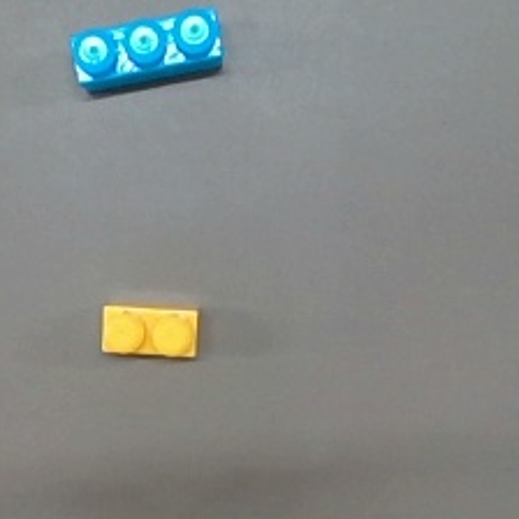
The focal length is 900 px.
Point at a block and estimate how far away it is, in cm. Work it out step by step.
Position in the image: (177, 45)
Opposite edges: (74, 65), (219, 36)
Apparent span = √((219 − 74)² + (65 − 36)²) = 148 px
Physical span ≈ 9.3 cm
Depth = focal length × physical span / apparent span = 900 × 9.3 / 148 = 56.6 cm
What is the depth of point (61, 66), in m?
0.607
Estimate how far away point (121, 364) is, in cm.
63.6
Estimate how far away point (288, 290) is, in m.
0.624
